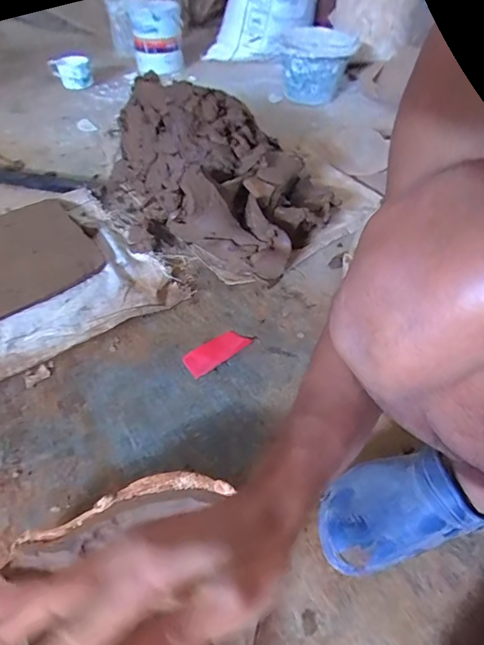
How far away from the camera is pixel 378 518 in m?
0.472

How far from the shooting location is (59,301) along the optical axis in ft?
2.414

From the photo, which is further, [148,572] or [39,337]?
[39,337]

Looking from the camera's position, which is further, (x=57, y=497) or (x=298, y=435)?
(x=57, y=497)

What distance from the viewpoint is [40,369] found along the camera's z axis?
2.148 ft

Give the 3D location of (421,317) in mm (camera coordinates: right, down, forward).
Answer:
(78, -2, 188)

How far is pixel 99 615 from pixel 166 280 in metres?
0.599

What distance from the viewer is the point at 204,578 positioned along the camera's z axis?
0.220 m

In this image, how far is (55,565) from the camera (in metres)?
0.443

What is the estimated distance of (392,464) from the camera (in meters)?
0.525

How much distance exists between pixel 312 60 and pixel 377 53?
31.6 centimetres

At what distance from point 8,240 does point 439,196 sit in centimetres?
79.0

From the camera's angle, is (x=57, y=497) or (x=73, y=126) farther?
(x=73, y=126)

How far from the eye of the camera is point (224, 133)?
824 millimetres

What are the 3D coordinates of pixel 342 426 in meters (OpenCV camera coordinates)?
(0.077, 0.080, 0.331)

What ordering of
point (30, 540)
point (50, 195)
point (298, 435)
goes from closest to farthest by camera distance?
point (298, 435) < point (30, 540) < point (50, 195)

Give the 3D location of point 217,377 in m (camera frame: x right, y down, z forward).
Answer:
(-0.038, 0.085, 0.658)

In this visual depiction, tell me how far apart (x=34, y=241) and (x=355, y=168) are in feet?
2.407

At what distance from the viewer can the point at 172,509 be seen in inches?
18.60

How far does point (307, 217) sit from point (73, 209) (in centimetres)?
49.4

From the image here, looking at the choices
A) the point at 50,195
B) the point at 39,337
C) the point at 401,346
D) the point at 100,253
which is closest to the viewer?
the point at 401,346

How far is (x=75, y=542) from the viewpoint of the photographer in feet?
1.478

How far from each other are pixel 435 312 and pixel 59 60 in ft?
4.495
